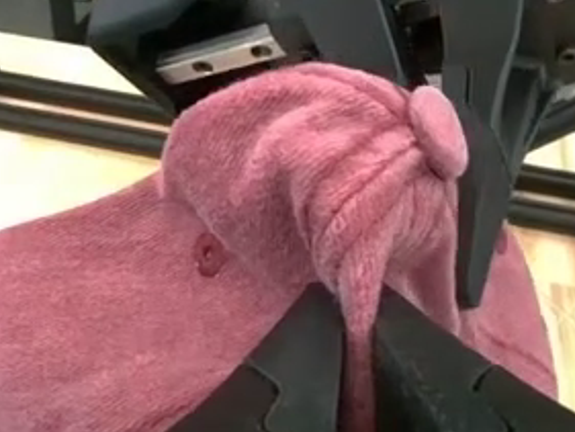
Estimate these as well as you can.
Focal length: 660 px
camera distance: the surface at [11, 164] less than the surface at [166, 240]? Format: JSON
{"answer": false}
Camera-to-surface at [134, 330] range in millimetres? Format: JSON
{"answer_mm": 134}
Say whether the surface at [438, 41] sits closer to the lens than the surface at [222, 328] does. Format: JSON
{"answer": false}
